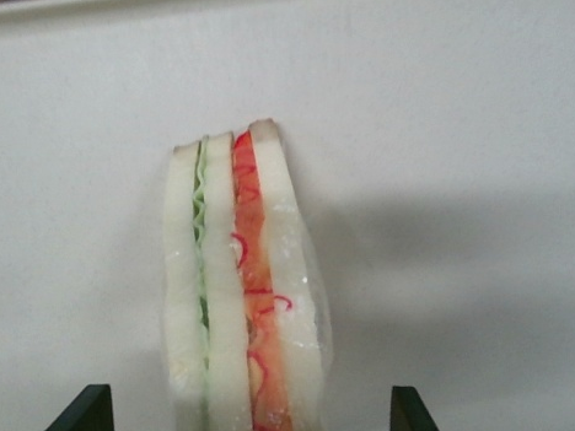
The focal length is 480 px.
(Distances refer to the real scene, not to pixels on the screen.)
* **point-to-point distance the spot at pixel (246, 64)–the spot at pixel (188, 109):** 1.2 inches
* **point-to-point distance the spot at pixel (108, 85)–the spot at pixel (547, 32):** 7.3 inches
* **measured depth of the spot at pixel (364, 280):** 8.6 inches
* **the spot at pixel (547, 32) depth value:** 8.0 inches
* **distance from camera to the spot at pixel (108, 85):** 8.1 inches
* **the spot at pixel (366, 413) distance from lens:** 9.0 inches
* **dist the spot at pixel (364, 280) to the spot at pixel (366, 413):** 2.7 inches
